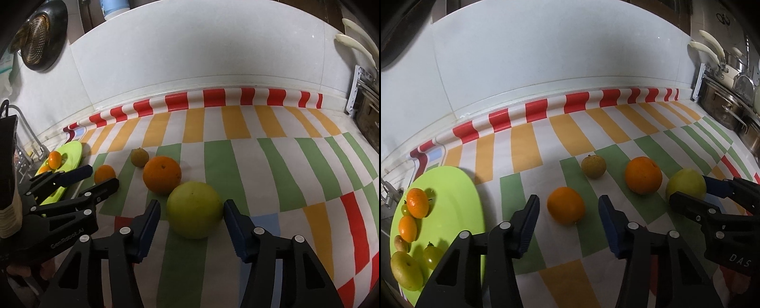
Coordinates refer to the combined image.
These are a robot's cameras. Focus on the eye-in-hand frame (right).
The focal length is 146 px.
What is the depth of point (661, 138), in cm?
21.1
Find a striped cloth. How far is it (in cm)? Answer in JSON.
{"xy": [523, 151], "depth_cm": 19.8}
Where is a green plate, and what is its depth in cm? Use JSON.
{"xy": [452, 189], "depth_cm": 13.9}
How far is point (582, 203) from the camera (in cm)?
12.3
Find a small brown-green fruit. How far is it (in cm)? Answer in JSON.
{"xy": [593, 166], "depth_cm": 15.1}
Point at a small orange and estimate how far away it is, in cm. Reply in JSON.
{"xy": [566, 205], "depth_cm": 11.6}
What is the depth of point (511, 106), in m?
0.219
